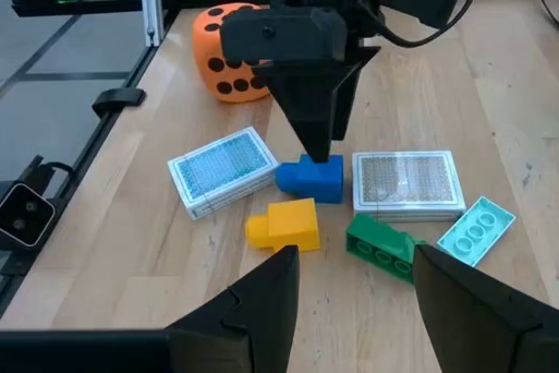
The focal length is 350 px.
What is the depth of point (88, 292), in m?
0.282
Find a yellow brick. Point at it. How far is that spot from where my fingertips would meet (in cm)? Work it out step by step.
Where the fingertips would meet: pixel (355, 258), depth ≈ 10.9 cm
Yellow brick: pixel (278, 229), depth ≈ 27.1 cm
Forward = object depth - fingertip depth = 27.1 - 10.9 = 16.2 cm
Right of the fingertips ≈ -4.4 cm
Down from the fingertips ≈ 0.6 cm
Total distance = sqrt(forward^2 + right^2 + down^2) = sqrt(16.2^2 + (-4.4)^2 + 0.6^2) = 16.8 cm
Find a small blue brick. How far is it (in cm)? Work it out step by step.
Pixel: (306, 179)
Opposite edges: (276, 177), (343, 179)
Size in the image = sqrt((343 - 276)^2 + (179 - 177)^2) = 67 px
True size ≈ 5.8 cm
Depth = focal length * true size / size in the image = 350 * 5.8 / 67 = 30.3 cm
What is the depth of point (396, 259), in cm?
25.9
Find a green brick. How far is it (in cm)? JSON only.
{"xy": [381, 244], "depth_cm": 25.6}
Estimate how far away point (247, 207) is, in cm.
32.3
